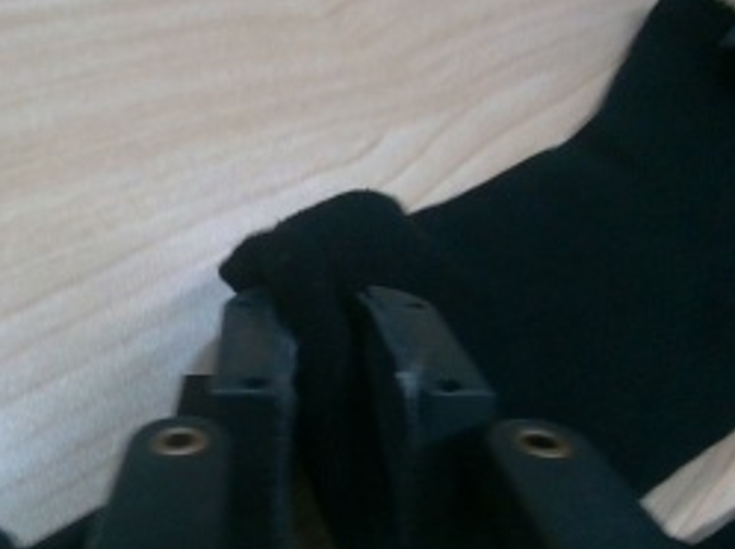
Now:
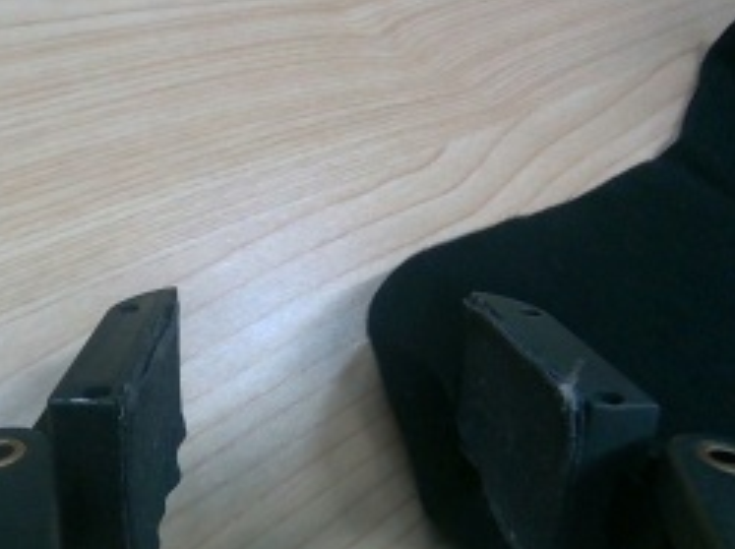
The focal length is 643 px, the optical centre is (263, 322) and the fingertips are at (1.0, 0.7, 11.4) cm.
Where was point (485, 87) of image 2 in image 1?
[432, 72]
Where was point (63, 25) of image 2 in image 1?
out of view
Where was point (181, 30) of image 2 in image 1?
[101, 13]
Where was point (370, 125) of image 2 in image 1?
[300, 114]
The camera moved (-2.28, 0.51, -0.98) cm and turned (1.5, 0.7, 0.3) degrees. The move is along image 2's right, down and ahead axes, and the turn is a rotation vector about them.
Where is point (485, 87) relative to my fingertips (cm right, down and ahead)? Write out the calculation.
Same point in image 1: (432, 72)
Lens distortion: small
With the camera's turn undone = (432, 72) rotated by (-1.5, -0.7, -0.3) degrees = (421, 91)
Parallax in x = 421 - 485 = -64 px
Pixels from centre = 421 - 263 = 158 px
Depth = (focal length * move right - pixels from centre * move ahead) / parallax = (643 * (-2.28) - 158 * (-0.98)) / (-64) = (-1466.04 - (-154.84)) / (-64) = -1311.2 / (-64) = 20.5 cm
Right of the camera = (x - centre x) * depth / focal length = (485 - 263) * 20.5 / 643 = 7.1 cm
Down from the camera = (y - centre y) * depth / focal length = (87 - 322) * 20.5 / 643 = -7.5 cm
Offset = (right, down, depth) - fingertips = (7.1, -7.5, 20.5) - (1.0, 0.7, 11.4) = (6.1, -8.2, 9.1) cm
Between the fingers? no
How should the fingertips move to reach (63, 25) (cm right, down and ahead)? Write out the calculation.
Same point in image 1: out of view, so can't triangulate
Estimated depth ~ 17.6 cm
Right of the camera = (x - centre x) * depth / focal length = (63 - 263) * 17.6 / 643 = -5.5 cm
Down from the camera = (y - centre y) * depth / focal length = (25 - 322) * 17.6 / 643 = -8.1 cm
Offset = (right, down, depth) - fingertips = (-5.5, -8.1, 17.6) - (1.0, 0.7, 11.4) = (-6.5, -8.8, 6.2) cm
Between the fingers? no
